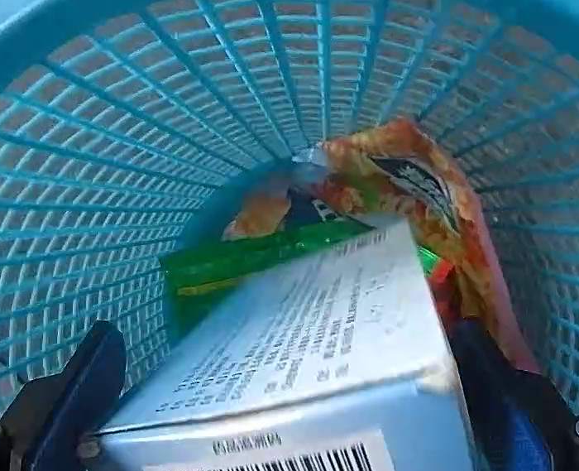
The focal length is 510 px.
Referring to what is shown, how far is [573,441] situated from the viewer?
0.068m

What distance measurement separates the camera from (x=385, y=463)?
7.5cm

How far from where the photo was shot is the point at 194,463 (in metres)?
0.079

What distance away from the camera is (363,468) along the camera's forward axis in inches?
3.01
